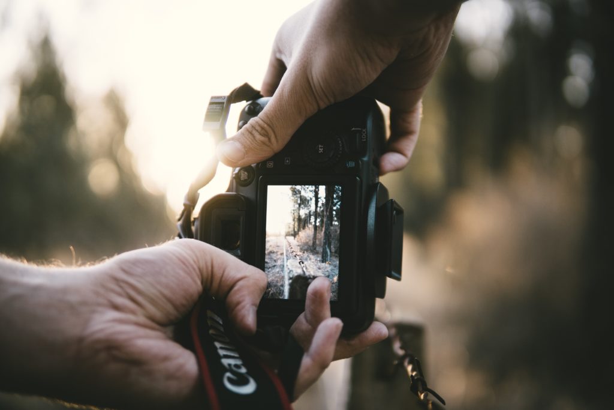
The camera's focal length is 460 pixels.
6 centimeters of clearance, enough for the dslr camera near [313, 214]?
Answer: No.
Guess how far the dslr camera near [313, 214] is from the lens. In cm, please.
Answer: ~25.7 centimeters.
